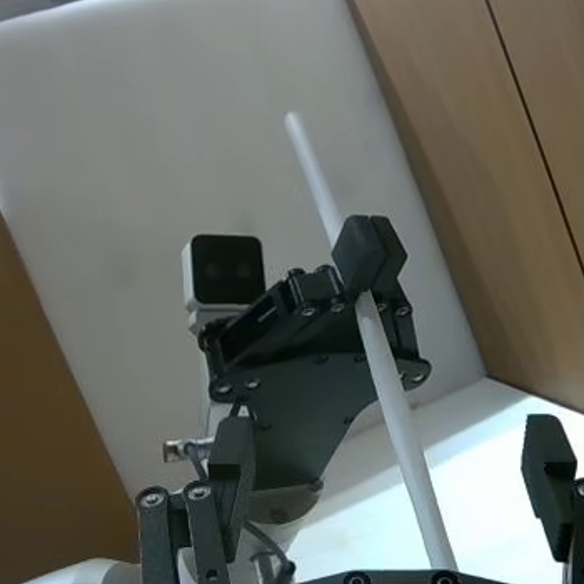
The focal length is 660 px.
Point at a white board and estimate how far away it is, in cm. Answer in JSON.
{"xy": [122, 112], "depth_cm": 84.8}
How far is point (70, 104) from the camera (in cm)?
83.0
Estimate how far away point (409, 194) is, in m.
0.965
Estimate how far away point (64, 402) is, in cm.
84.5
